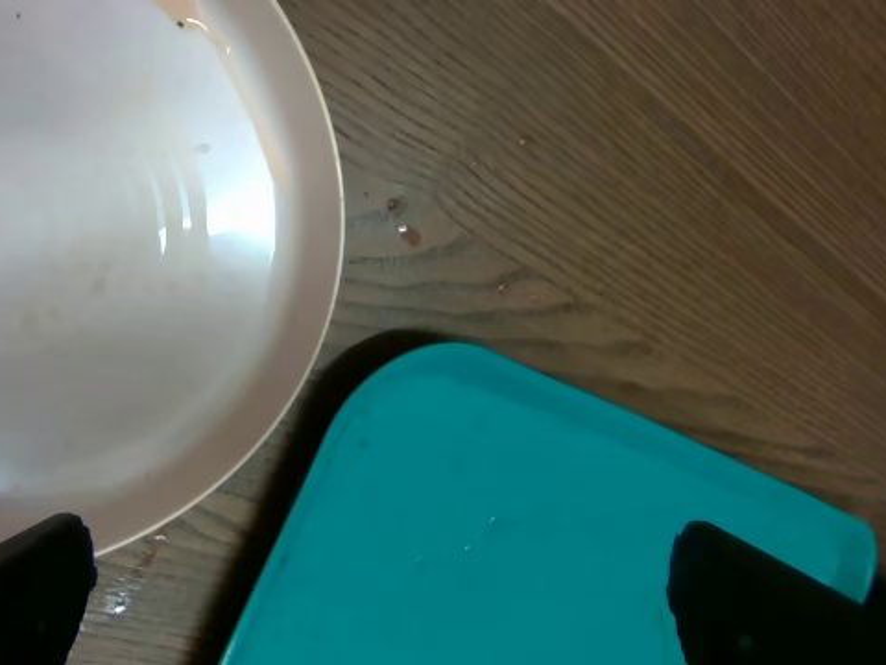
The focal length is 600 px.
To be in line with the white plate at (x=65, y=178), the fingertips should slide 8.9 cm left.
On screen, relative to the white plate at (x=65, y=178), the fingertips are lower.
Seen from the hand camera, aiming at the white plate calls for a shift up.
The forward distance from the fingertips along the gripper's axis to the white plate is 10.0 cm.
